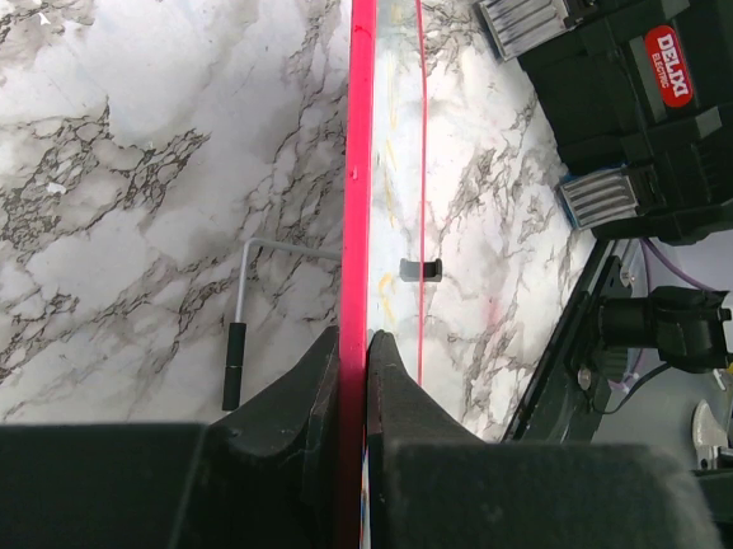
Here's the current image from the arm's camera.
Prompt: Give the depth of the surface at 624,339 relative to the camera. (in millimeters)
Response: 592 mm

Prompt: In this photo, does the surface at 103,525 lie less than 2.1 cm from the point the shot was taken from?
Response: No

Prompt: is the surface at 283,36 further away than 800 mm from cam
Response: No

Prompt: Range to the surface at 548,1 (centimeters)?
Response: 47.1 cm

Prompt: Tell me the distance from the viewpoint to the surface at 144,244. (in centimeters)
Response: 27.8 cm

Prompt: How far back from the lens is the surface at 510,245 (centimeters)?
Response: 51.4 cm

